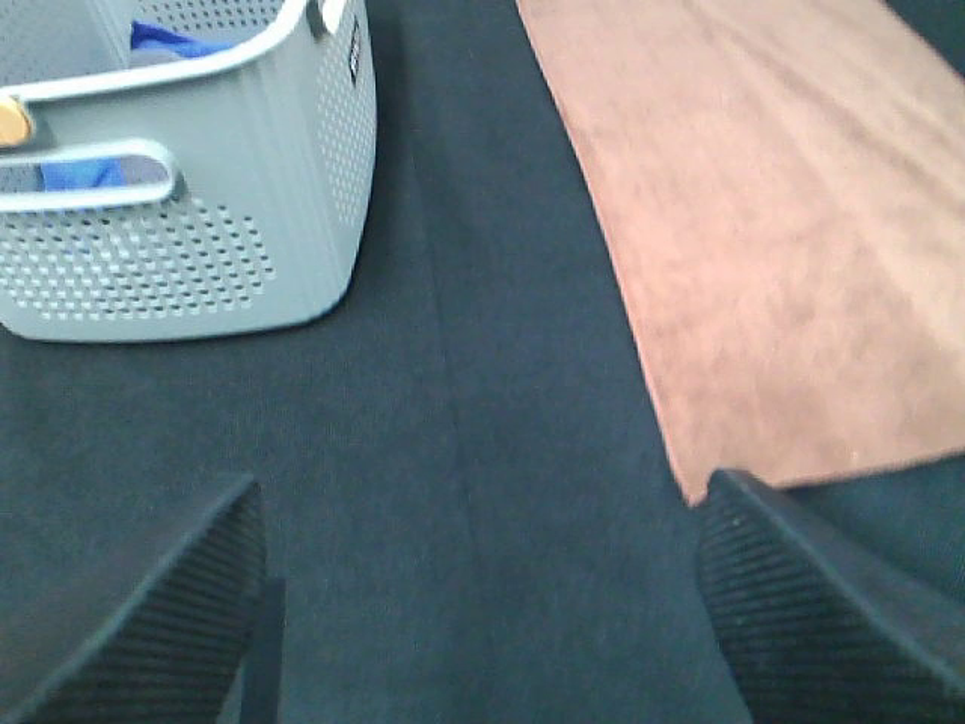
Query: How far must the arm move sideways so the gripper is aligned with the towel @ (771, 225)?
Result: 20.4 cm to the right.
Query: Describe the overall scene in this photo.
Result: A light grey perforated plastic basket with blue fabric inside sits at the upper left on a dark cloth surface. A peach-orange piece of fabric is spread out on the right. Two dark, ridged gripper fingers reach in from the bottom corners.
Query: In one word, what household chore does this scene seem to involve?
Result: Laundry
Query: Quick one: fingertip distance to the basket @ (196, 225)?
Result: It's 31.4 cm.
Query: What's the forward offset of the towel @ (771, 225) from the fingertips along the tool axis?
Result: 39.7 cm forward.
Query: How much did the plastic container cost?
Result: The photo can't tell us its price.
